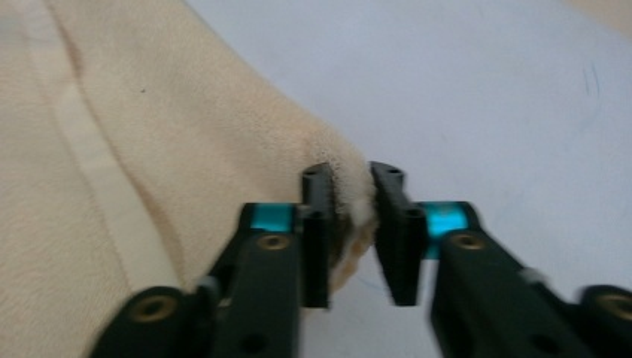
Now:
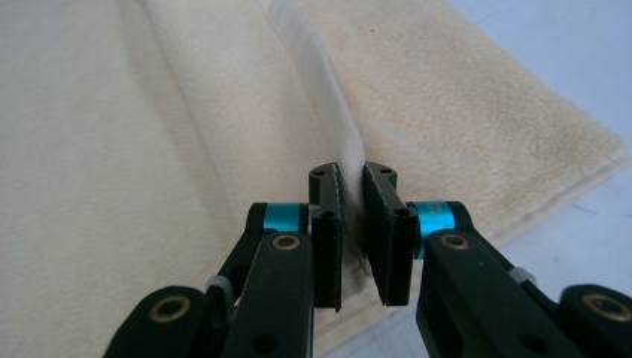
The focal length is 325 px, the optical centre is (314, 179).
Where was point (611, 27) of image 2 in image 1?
[414, 65]
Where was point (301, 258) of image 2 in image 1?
on the gripper
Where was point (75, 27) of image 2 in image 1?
out of view
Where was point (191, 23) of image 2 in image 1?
out of view
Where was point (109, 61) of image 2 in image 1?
out of view
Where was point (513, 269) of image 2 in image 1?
on the gripper
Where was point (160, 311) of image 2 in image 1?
on the gripper
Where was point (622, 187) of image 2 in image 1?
hidden
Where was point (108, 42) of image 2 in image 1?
out of view
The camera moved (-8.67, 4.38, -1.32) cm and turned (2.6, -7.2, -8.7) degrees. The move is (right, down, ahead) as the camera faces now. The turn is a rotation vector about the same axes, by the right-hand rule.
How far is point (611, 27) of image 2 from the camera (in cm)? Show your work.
Match in image 1: (414, 65)
Lens distortion: small
With the camera's turn undone = (414, 65) rotated by (-2.6, 7.2, 8.7) degrees = (475, 96)
Shift in x = 475 - 611 = -136 px
Pixels from centre = 475 - 314 = 161 px
Depth = (focal length · move right - pixels from centre · move ahead) / shift = (325 · (-8.67) - 161 · (-1.32)) / (-136) = (-2817.75 - (-212.52)) / (-136) = -2605.23 / (-136) = 19.2 cm
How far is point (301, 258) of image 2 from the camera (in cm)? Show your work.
Match in image 1: it moves with the camera, so can't triangulate
Estimated depth ≈ 6.5 cm
